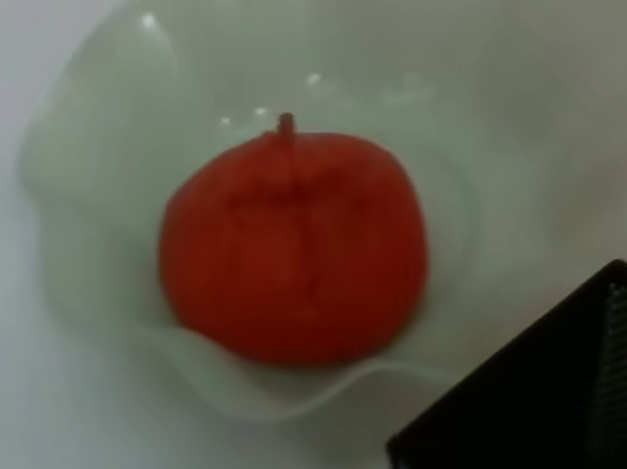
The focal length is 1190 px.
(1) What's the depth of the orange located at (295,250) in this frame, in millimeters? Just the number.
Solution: 378
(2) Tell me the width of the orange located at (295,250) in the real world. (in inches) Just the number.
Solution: 3.5
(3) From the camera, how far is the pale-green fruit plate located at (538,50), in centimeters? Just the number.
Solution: 41.9
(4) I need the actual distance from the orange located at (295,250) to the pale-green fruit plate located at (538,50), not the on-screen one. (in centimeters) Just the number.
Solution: 12.2
